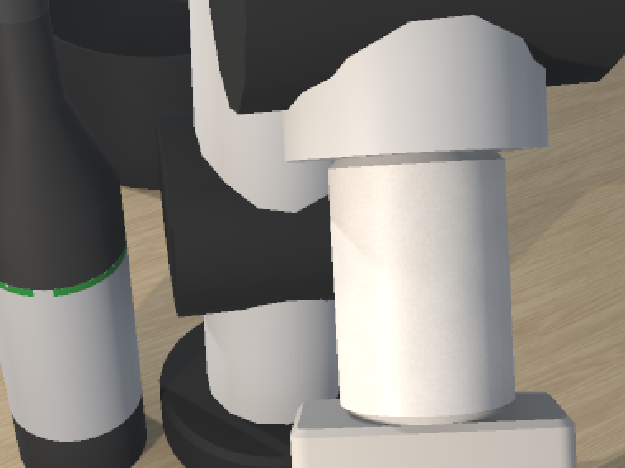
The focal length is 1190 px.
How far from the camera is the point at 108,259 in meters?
0.596

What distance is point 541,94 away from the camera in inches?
13.89

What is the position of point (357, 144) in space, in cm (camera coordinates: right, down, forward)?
(1.2, -2.5, 33.4)

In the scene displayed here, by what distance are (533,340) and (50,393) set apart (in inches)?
12.80

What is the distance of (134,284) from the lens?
32.35 inches

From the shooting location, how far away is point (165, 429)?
69.6 cm

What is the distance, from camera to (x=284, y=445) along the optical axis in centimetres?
65.9

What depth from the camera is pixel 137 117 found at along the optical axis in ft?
2.857

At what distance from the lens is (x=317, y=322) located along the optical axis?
634 mm

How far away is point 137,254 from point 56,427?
0.223 meters

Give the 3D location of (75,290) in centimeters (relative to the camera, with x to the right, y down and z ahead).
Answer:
(-11.9, 2.8, 59.0)

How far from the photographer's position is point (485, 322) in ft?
1.148

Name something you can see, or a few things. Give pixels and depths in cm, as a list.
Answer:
- bottle (53,251): 57.1 cm
